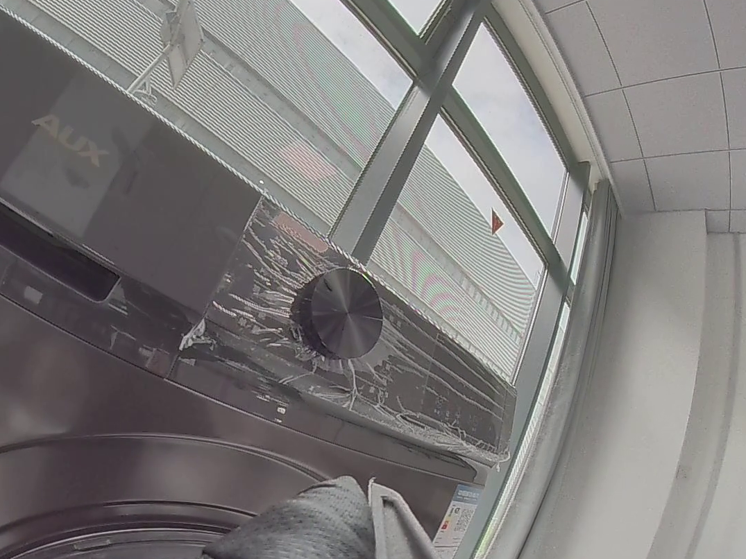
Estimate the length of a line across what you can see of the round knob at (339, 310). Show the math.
Physical span ≈ 5.7 cm
Edge pixels: (339, 268), (339, 358)
Span in pixels = 358 - 268 = 90 px
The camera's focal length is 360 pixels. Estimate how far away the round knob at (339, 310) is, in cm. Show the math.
Distance = focal length · physical span / span in pixels = 360 · 5.7 / 90 = 22.8 cm
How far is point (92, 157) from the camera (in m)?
0.146
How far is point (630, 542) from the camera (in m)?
1.515
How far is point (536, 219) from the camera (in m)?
1.917
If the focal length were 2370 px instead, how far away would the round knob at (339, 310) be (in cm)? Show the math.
Distance = focal length · physical span / span in pixels = 2370 · 5.7 / 90 = 150.1 cm
